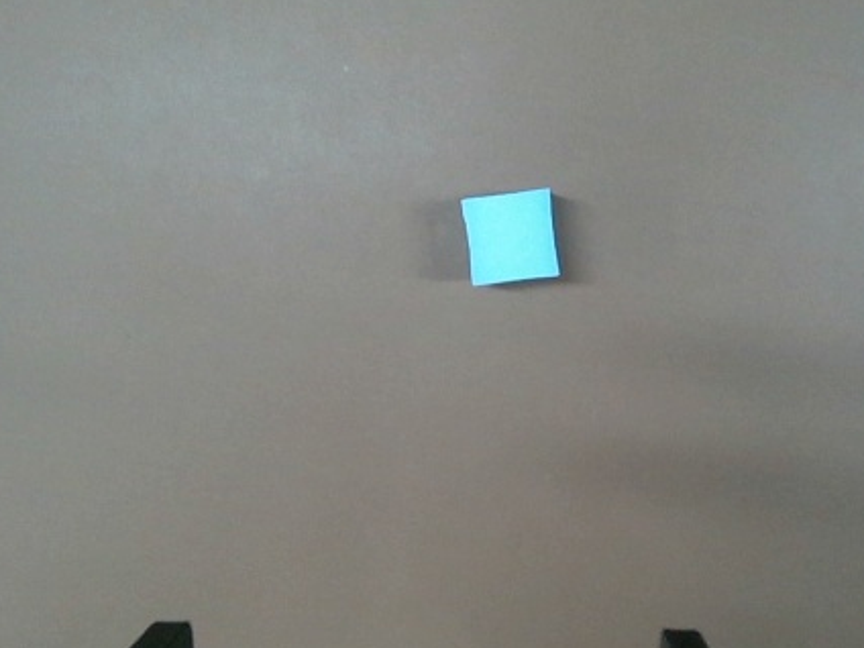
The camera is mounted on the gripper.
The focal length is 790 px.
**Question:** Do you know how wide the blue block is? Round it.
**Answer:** 6cm

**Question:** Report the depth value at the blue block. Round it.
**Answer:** 55cm

